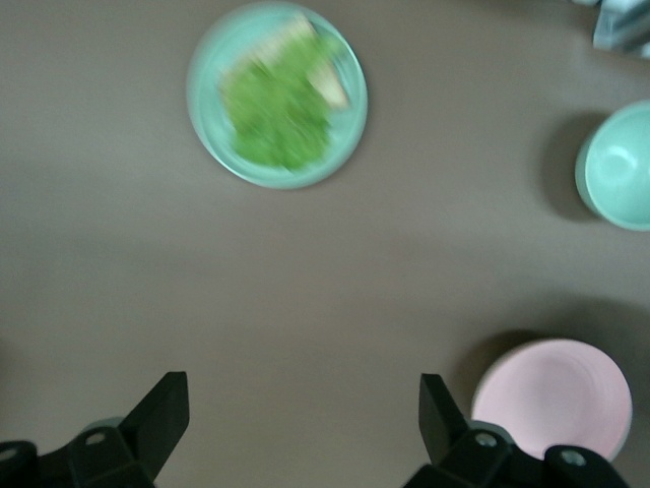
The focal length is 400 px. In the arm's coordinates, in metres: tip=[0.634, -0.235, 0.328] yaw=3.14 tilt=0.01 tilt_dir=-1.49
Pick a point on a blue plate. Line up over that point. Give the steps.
Blue plate: at (254, 22)
Spot straight below the gripper: (320, 278)
Gap right in the picture ~ -0.067 m
Gap up in the picture ~ 0.291 m
Picture right, in the arm's axes = (cos(yaw), sin(yaw)) = (cos(3.14), sin(3.14)) = (-1.000, 0.002)
Picture up, in the arm's axes = (-sin(yaw), cos(yaw)) = (-0.002, -1.000)
Move = gap right * picture right + gap up * picture up = -0.067 * (-1.000, 0.002) + 0.291 * (-0.002, -1.000) = (0.066, -0.291) m
New position = tip + move = (0.634, -0.235) + (0.066, -0.291) = (0.700, -0.526) m
Length of the move = sqrt(0.066**2 + (-0.291)**2) = 0.298 m
Lined up before moving (within 0.02 m)? 0.298 >= 0.02, so no
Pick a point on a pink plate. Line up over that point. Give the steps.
Pink plate: at (554, 391)
Spot straight below the gripper: (320, 278)
Gap right in the picture ~ 0.274 m
Gap up in the picture ~ -0.137 m
Picture right, in the arm's axes = (cos(yaw), sin(yaw)) = (cos(3.14), sin(3.14)) = (-1.000, 0.002)
Picture up, in the arm's axes = (-sin(yaw), cos(yaw)) = (-0.002, -1.000)
Move = gap right * picture right + gap up * picture up = 0.274 * (-1.000, 0.002) + (-0.137) * (-0.002, -1.000) = (-0.274, 0.138) m
New position = tip + move = (0.634, -0.235) + (-0.274, 0.138) = (0.360, -0.097) m
Length of the move = sqrt((-0.274)**2 + 0.138**2) = 0.307 m
Lined up before moving (within 0.02 m)? 0.307 >= 0.02, so no
